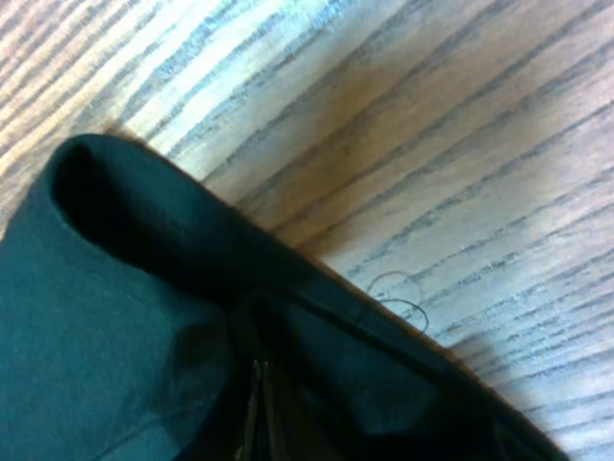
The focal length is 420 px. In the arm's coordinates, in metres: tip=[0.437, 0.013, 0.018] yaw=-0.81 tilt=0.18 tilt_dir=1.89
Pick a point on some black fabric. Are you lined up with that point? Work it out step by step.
Black fabric: pixel (140, 293)
Where the gripper would land: (271, 331)
Error right in the picture ≈ -0.038 m
Error up in the picture ≈ 0.007 m
Picture right, in the arm's axes = (cos(yaw), sin(yaw)) = (cos(-0.81), sin(-0.81)) = (0.689, -0.724)
Picture up, in the arm's axes = (-sin(yaw), cos(yaw)) = (0.724, 0.689)
Move = error right × picture right + error up × picture up = -0.038 × (0.689, -0.724) + 0.007 × (0.724, 0.689) = (-0.021, 0.032) m
Target = tip + move = (0.437, 0.013) + (-0.021, 0.032) = (0.416, 0.045) m
Length of the move = √((-0.021)² + 0.032²) = 0.038 m
Lined up (within 0.02 m)? 0.038 ≥ 0.02, so no
